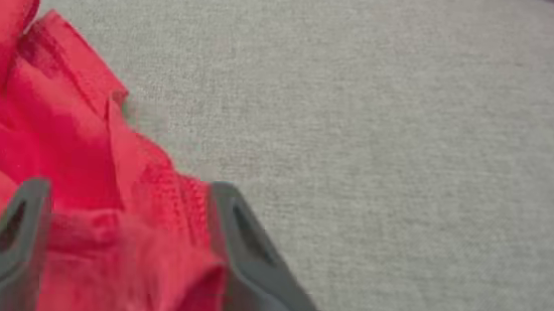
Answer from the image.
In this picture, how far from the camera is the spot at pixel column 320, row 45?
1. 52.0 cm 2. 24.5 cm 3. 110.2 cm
2
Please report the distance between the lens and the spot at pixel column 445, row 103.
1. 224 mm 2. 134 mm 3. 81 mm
1
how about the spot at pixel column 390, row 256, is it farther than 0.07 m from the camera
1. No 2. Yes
2
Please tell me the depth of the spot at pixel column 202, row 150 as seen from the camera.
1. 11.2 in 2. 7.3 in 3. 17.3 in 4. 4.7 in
2
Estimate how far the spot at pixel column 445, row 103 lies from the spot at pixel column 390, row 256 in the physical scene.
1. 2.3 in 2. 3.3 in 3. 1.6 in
2
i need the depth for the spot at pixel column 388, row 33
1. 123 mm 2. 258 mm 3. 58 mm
2
